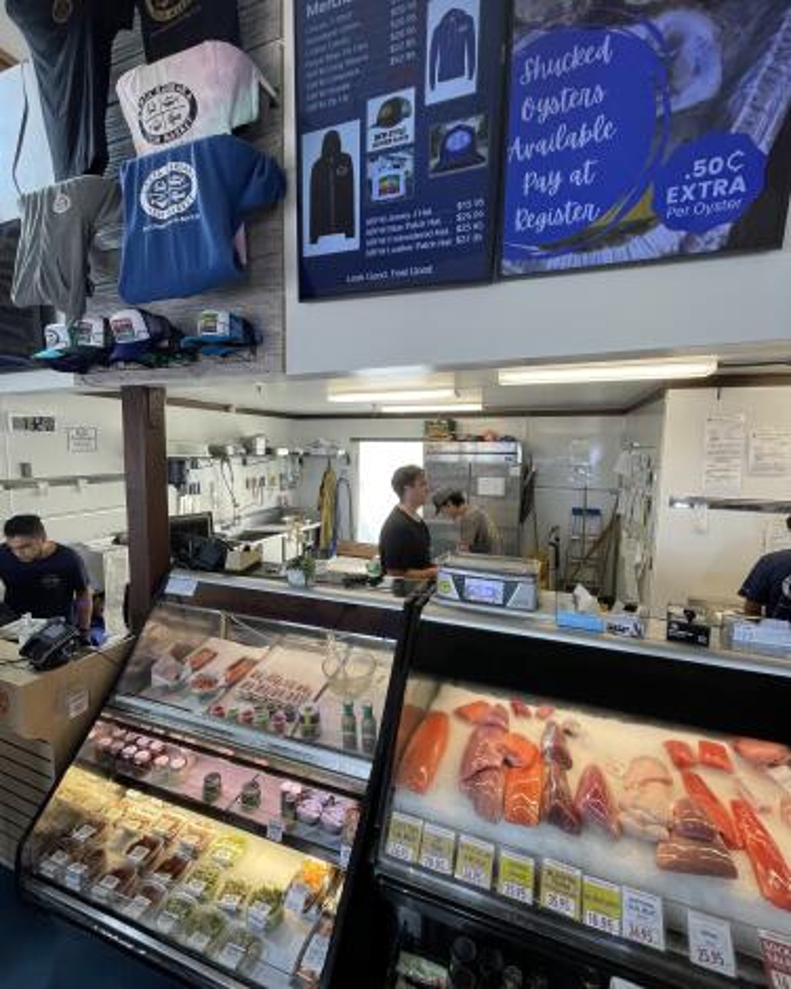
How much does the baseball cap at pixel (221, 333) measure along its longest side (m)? about 0.25 m
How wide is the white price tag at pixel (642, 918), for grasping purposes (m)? about 0.09 m
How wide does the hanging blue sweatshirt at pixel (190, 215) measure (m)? about 0.51 m
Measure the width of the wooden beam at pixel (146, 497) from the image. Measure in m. about 0.16 m
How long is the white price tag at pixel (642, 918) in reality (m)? about 0.15 m
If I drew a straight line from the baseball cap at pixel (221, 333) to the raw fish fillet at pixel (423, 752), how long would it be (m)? about 1.42 m
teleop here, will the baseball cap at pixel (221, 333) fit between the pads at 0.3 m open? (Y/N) Y
